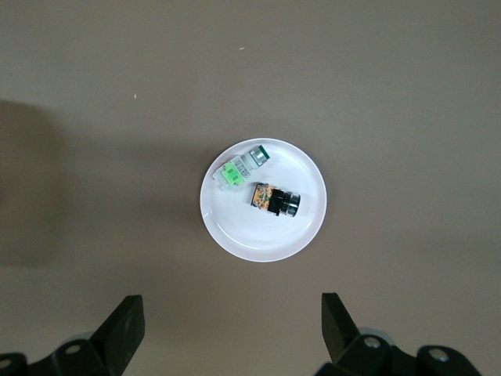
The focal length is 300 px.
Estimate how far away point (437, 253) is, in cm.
46.5
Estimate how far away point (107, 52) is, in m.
0.423
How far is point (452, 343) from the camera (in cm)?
49.1
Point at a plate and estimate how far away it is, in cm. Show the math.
Pixel: (251, 233)
Endpoints: (200, 200), (326, 200)
Span in pixels = 326 − 200 = 126 px
Actual span ≈ 18.4 cm
Distance from the camera = focal length × actual span / span in pixels = 300 × 18.4 / 126 = 43.8 cm
